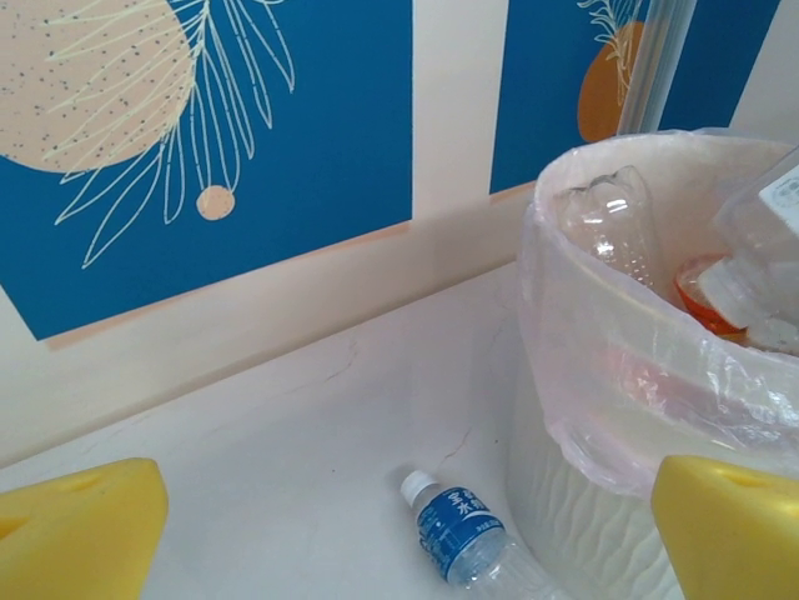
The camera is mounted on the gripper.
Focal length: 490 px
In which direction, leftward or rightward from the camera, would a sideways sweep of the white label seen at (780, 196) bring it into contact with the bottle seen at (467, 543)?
leftward
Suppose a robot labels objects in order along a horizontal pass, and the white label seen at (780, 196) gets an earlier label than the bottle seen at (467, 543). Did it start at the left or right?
right
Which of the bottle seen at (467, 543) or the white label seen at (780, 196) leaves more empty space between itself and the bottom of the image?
the white label
